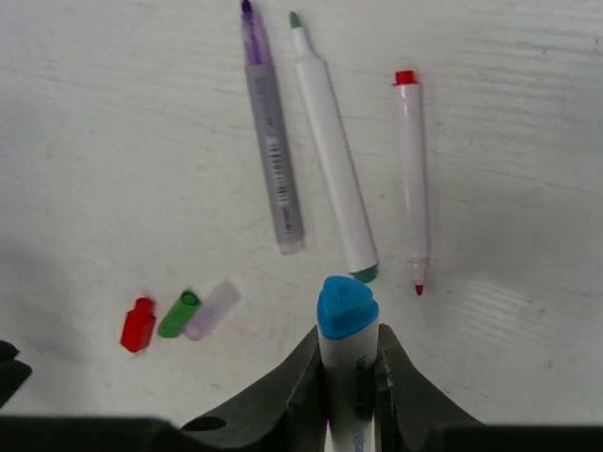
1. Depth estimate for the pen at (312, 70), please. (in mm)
190
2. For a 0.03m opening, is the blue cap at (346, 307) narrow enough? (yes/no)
yes
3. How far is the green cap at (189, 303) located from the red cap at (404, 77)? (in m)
0.164
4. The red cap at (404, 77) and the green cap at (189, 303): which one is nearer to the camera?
red cap
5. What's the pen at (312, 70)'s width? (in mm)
12
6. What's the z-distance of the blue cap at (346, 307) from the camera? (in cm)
10.9
